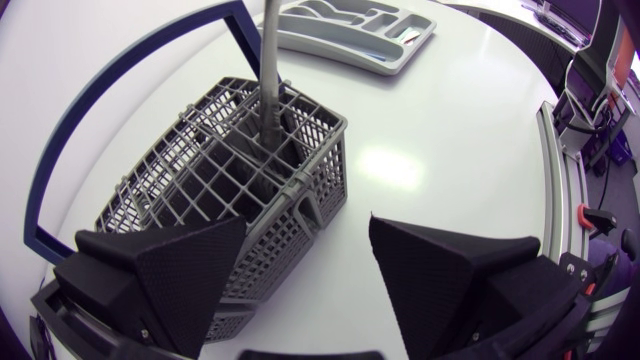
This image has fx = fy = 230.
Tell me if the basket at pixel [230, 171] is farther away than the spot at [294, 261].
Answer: No
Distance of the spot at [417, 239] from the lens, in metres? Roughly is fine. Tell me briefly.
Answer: About 0.06 meters from the camera.
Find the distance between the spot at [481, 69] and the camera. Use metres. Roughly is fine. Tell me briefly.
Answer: Maybe 0.34 meters.
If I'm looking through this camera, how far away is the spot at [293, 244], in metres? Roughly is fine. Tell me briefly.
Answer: I'd say 0.18 meters.
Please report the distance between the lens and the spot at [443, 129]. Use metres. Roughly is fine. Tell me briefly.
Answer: Roughly 0.28 meters from the viewpoint.
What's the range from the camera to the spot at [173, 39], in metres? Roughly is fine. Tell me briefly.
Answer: Depth: 0.09 meters.
